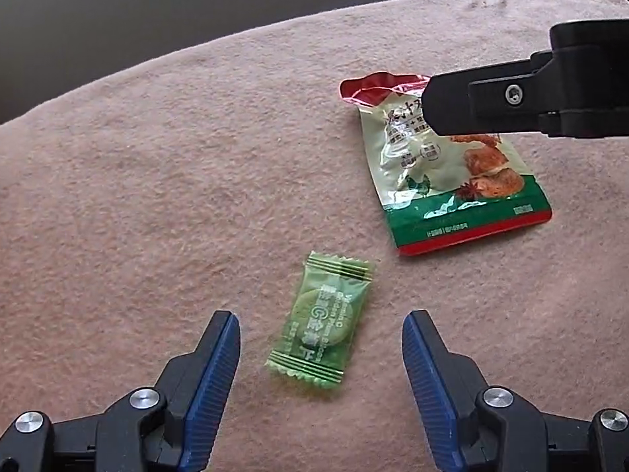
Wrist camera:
To land on the pouch, should the small green candy packet move up or down on screen?
=> up
Left or right: which way does the small green candy packet travel to reach the pouch in this shot?
=> right
With an aperture of 46 millimetres, is the gripper too narrow for the small green candy packet? Answer yes or no.
=> no
